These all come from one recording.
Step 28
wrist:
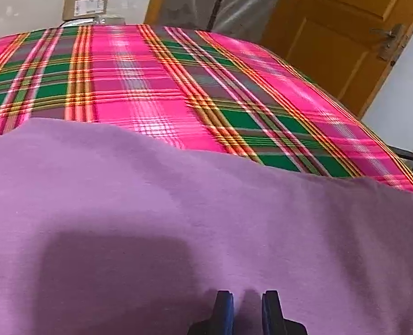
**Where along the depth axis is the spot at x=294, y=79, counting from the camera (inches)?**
20.1

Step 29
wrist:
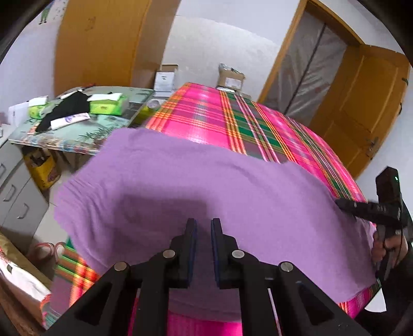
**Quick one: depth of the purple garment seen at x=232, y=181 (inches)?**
7.0

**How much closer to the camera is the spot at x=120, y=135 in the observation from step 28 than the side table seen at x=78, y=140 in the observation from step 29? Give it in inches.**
5.3

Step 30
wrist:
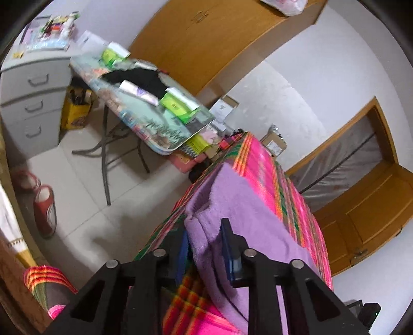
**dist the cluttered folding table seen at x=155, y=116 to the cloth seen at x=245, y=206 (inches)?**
15.5

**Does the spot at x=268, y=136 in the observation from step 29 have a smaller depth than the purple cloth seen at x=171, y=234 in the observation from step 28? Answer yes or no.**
No

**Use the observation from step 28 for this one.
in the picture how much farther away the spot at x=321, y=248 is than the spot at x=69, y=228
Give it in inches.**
1.1

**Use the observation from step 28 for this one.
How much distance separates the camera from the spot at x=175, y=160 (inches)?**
7.6

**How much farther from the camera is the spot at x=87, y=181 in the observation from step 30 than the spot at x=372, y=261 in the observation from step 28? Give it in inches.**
20.9

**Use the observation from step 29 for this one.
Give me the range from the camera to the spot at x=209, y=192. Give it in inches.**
6.2

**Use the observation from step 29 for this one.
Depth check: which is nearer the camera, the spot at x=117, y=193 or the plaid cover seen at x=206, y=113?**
spot at x=117, y=193

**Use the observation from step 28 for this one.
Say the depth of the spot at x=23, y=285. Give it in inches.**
4.2

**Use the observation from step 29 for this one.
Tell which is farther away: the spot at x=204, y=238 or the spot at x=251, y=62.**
spot at x=251, y=62

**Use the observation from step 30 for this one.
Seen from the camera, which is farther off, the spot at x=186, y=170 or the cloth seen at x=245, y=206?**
spot at x=186, y=170

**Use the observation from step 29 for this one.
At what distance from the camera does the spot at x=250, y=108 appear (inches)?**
19.8

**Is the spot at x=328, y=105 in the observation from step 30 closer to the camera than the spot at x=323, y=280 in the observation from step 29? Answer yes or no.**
No

